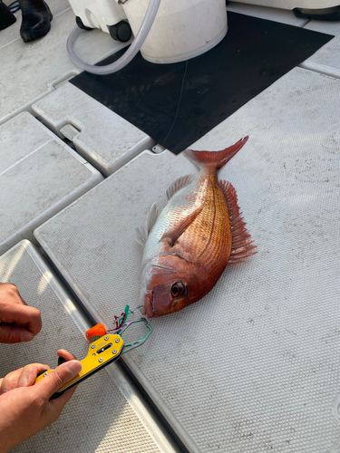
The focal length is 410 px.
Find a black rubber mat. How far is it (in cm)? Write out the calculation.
Location: (201, 80)
Edge pixels: (114, 110), (332, 36)
Size in the image = sqrt((332 - 114)**2 + (110 - 36)**2) = 230 px
Real size ~ 73.8 cm
Distance = focal length * real size / size in the image = 410 * 73.8 / 230 = 131.6 cm
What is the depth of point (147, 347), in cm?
79.0
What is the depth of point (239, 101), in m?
1.191
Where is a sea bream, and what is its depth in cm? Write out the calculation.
Location: (191, 236)
Edge pixels: (155, 316), (246, 137)
Size in the image = sqrt((246 - 155)**2 + (316 - 137)**2) = 201 px
Real size ~ 42.7 cm
Distance = focal length * real size / size in the image = 410 * 42.7 / 201 = 87.1 cm
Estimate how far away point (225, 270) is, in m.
0.848
